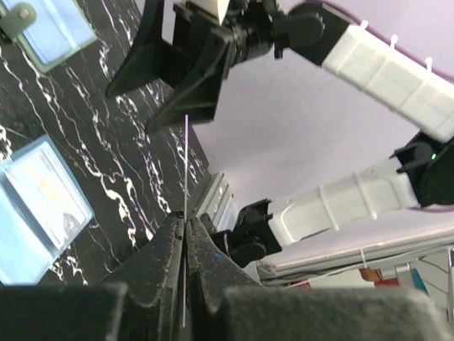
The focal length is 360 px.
The actual length of the thin whitish credit card is close to 4 inches.
The camera is separated from the thin whitish credit card by 14 inches.
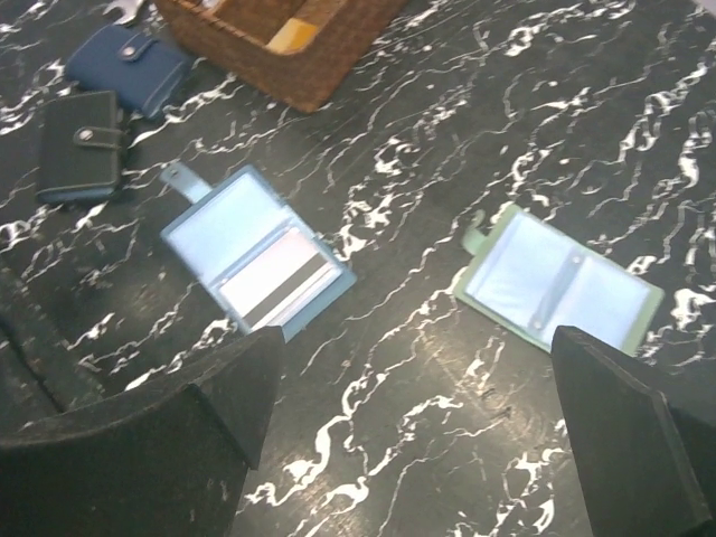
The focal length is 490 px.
The actual length of the card holder at x=124, y=62 is close to 4 inches.
The camera is separated from the card holder at x=124, y=62 by 19 inches.
